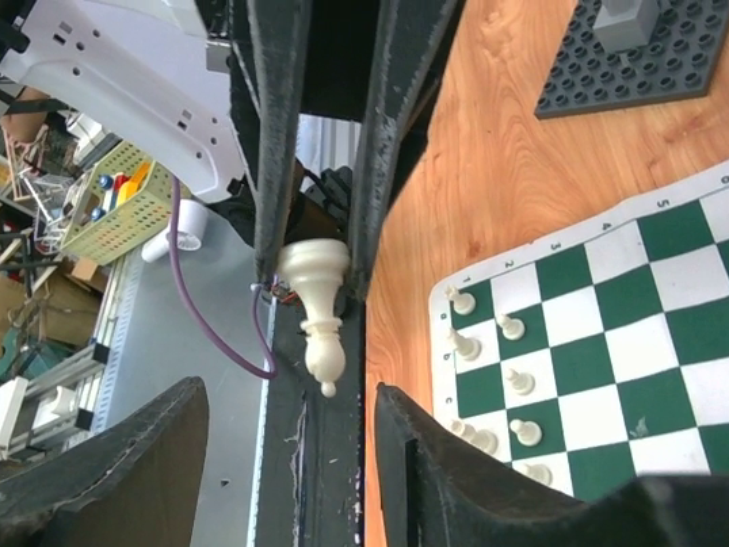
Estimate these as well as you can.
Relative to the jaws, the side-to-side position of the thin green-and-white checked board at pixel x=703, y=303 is 23.8 centimeters right.
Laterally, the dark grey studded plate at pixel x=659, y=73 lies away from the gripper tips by 25.7 centimeters right.
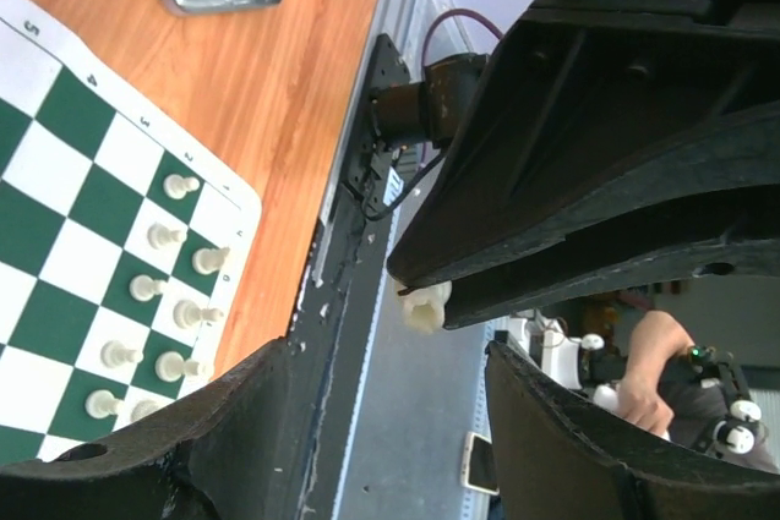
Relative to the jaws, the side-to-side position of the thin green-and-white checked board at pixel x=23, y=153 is 18.9 centimeters left.
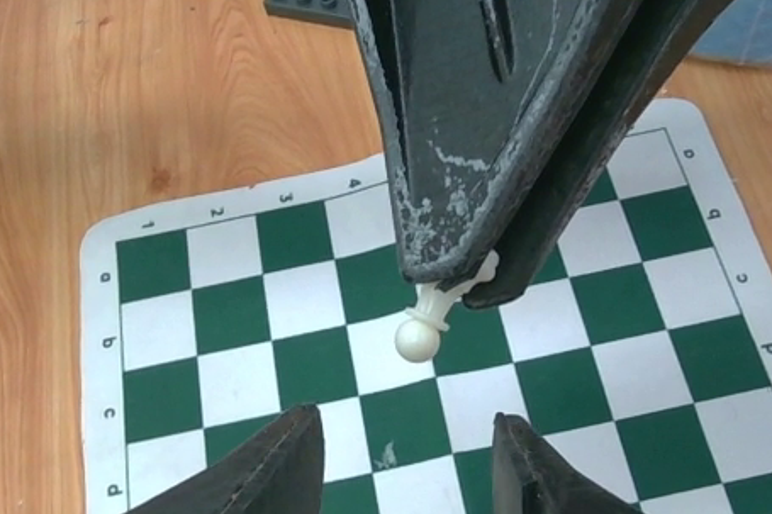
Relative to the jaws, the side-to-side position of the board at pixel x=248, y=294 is 8.8 centimeters left.
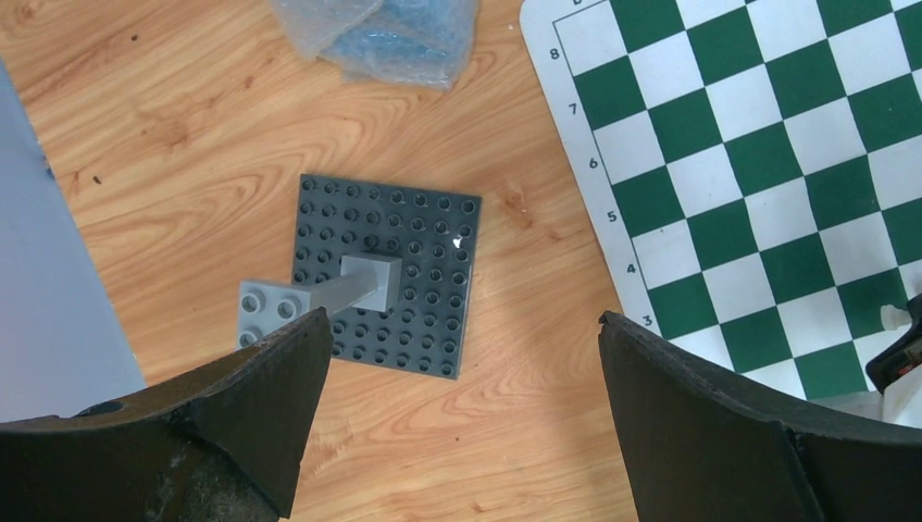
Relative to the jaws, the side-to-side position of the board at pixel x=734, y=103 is 16.7 centimeters right.
